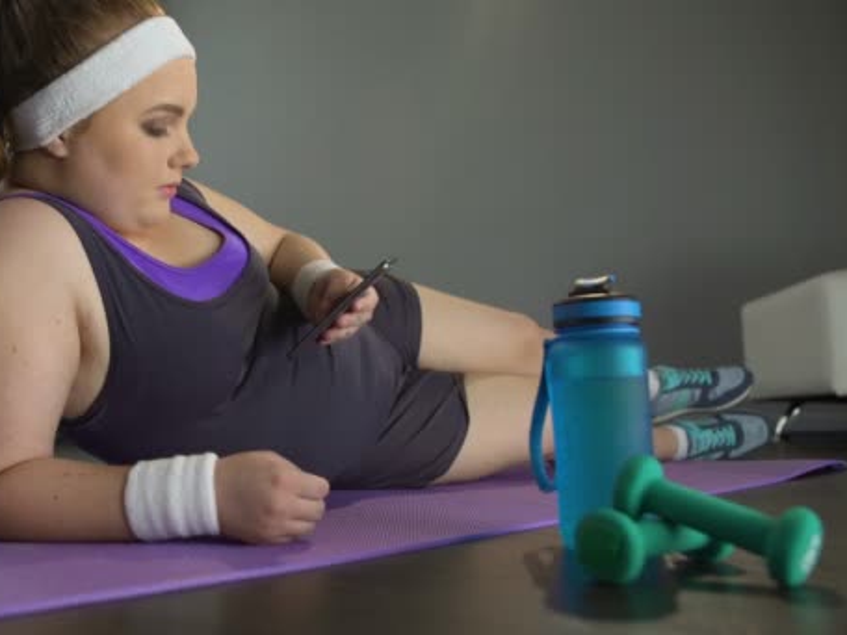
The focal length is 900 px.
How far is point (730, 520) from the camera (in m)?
0.61
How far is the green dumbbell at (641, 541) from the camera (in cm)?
60.9
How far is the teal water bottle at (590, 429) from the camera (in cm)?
68.2
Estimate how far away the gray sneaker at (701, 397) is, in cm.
145.4
